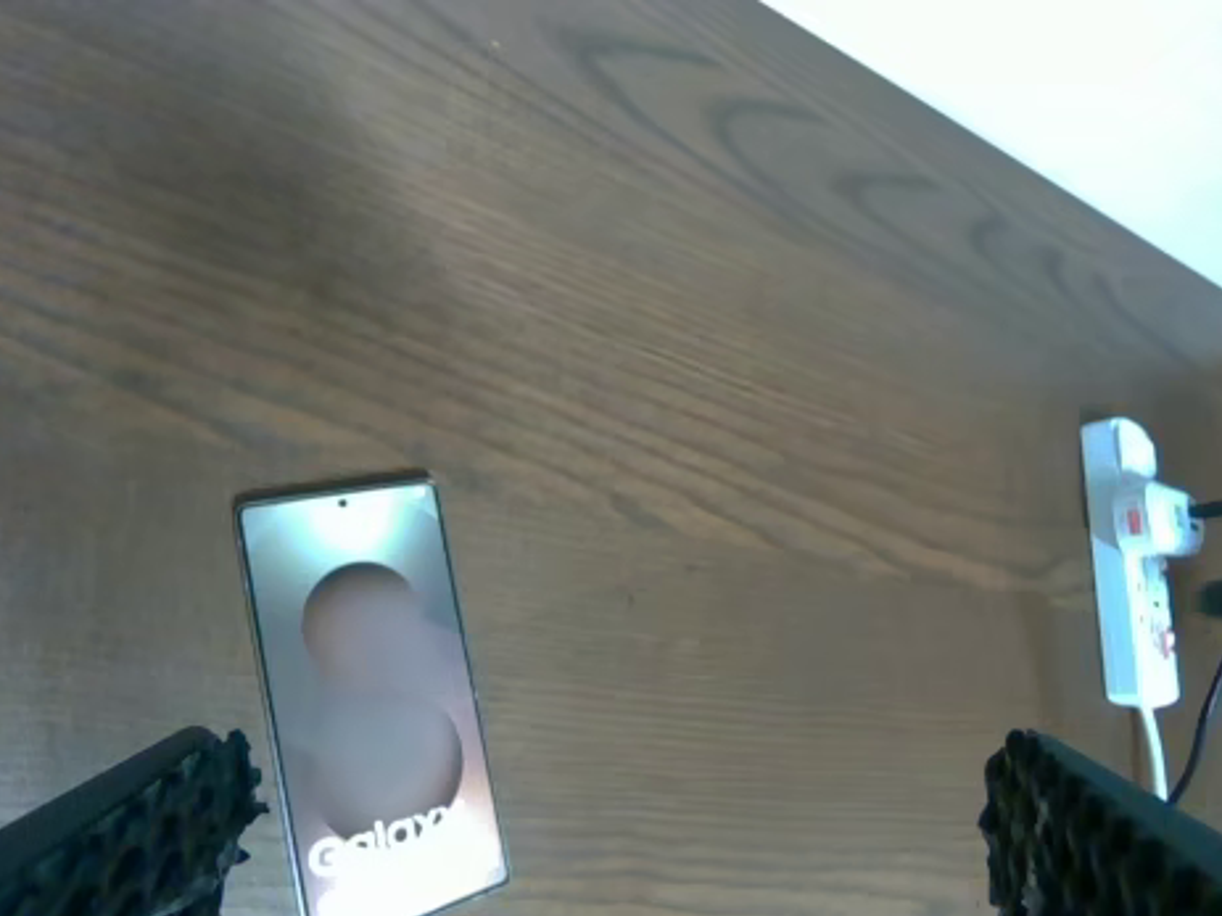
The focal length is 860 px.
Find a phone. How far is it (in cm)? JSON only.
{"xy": [389, 809], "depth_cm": 32.0}
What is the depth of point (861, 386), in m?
0.520
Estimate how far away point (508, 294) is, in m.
0.396
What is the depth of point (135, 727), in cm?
28.4
